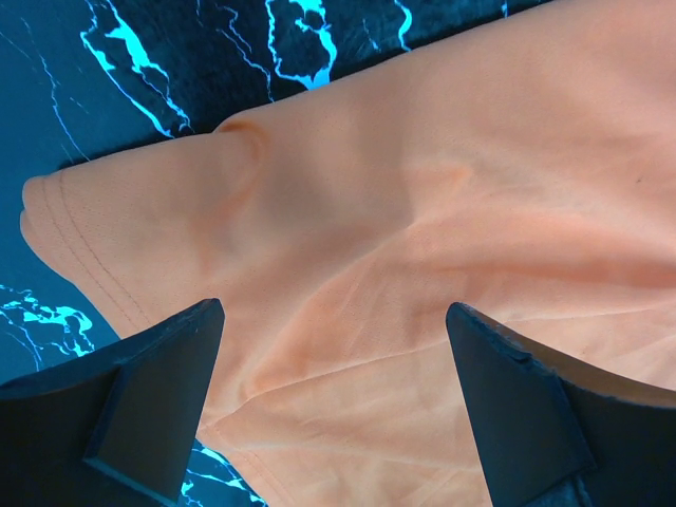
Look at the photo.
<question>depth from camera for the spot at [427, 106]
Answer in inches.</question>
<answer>Roughly 6.4 inches</answer>
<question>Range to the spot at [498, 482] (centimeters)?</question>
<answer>Roughly 10.5 centimeters</answer>
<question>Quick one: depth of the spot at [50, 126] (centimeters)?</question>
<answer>Roughly 15.8 centimeters</answer>
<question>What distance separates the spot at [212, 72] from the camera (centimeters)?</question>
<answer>Roughly 15.3 centimeters</answer>
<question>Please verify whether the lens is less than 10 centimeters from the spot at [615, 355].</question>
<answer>No</answer>
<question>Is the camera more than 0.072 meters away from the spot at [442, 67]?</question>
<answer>Yes</answer>
